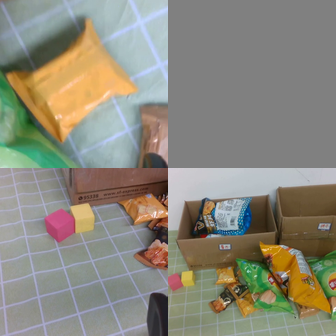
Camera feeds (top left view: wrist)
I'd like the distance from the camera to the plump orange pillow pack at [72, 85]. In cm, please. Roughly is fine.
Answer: 21cm
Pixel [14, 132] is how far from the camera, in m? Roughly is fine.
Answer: 0.18m
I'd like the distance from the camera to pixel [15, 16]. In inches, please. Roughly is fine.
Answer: 9in
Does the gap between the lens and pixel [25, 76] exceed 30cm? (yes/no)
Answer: No
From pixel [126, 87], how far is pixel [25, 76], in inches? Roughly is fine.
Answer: 3in
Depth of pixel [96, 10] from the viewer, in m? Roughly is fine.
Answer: 0.24m
